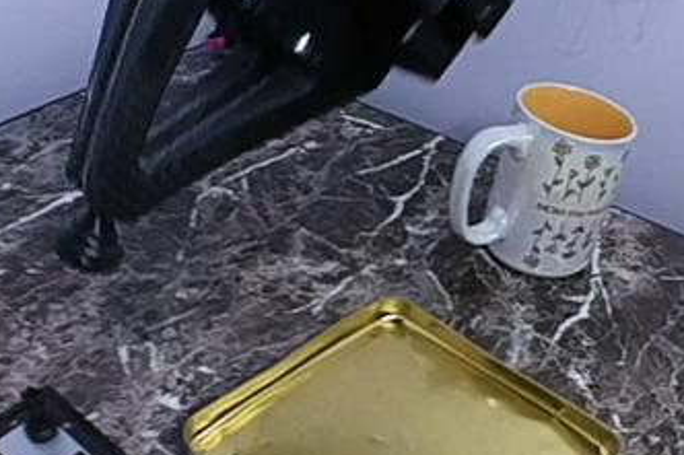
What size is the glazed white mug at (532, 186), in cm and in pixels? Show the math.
Real size ~ 13.7 cm
Edges: (504, 263), (570, 87)
Size in the image = sqrt((570 - 504)**2 + (263 - 87)**2) = 188 px
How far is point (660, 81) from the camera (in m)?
0.631
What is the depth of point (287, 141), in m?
0.612
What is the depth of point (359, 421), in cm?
36.2
